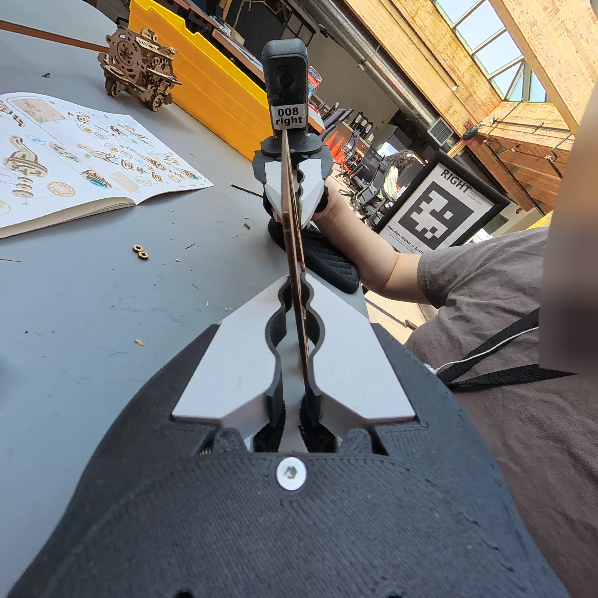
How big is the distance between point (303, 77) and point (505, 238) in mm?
366

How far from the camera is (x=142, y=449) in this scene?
58 millimetres

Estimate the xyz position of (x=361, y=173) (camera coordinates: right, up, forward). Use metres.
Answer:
(1.140, 2.282, 4.578)

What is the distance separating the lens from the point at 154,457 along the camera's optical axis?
5.7 centimetres

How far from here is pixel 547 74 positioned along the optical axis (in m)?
3.186

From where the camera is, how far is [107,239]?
0.199 metres

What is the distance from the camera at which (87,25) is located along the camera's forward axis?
46.8cm

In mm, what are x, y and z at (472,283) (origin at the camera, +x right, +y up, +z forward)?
(253, 22, 365)

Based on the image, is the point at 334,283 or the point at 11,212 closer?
the point at 11,212

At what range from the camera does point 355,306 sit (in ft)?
1.331

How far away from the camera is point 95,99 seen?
0.320 metres

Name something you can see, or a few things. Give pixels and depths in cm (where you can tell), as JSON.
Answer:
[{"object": "yellow bin", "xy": [207, 81], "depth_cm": 45.8}, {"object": "assembled wooden model", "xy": [139, 64], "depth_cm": 33.9}, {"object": "open instruction booklet", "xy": [81, 155]}, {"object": "grey table", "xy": [97, 307], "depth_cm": 16.2}]

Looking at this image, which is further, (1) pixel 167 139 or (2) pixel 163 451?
(1) pixel 167 139

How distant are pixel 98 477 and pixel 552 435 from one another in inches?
12.12

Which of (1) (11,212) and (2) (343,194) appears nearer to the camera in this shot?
(1) (11,212)

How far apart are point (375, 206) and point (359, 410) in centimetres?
374.2

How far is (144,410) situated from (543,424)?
30.4 centimetres

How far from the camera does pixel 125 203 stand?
0.751 feet
